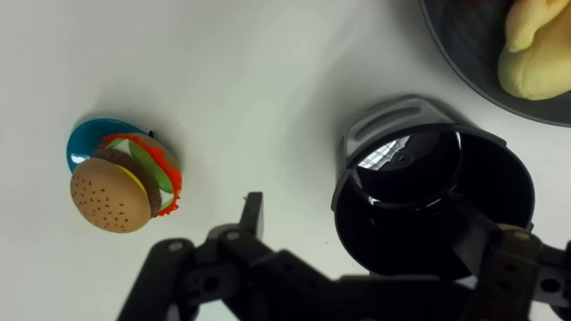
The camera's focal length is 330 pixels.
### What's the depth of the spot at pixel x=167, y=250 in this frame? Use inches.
4.1 in

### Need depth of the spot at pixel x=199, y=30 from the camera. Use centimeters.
24.1 cm

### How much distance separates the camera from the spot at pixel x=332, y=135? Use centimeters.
26.7 cm

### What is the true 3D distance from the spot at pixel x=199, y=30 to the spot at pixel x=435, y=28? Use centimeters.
16.0 cm

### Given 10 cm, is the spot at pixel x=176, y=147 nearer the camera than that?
No

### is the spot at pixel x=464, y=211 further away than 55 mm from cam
Yes

